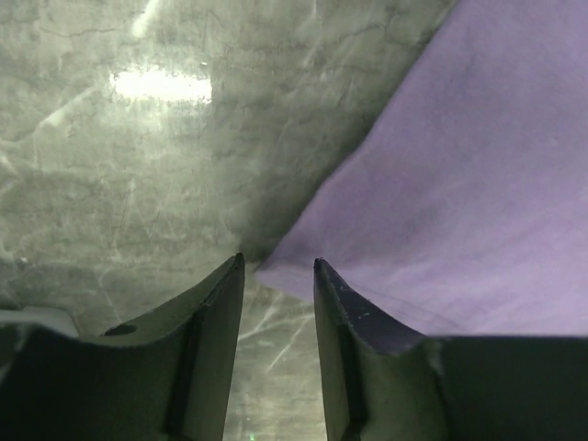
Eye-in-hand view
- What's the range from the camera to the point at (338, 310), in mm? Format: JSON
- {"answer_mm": 90}
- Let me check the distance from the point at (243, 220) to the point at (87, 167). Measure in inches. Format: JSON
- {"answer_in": 2.3}
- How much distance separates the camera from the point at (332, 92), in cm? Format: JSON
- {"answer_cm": 11.0}
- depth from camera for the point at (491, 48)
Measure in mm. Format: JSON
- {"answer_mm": 102}
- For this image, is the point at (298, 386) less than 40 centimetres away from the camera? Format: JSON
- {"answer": true}
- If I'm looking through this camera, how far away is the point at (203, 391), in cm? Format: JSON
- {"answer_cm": 8.6}
